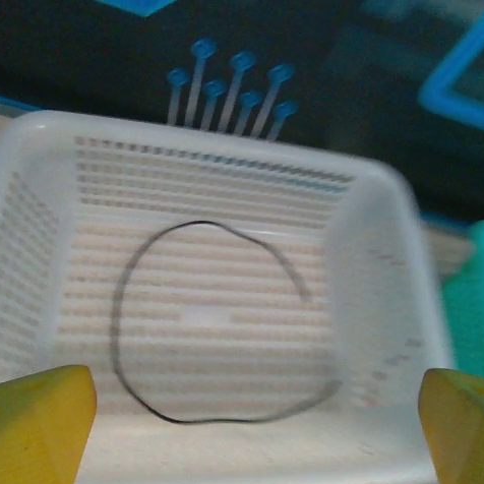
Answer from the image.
sideways offset the white basket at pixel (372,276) vs gripper
a) 111 mm left b) 111 mm right
Answer: b
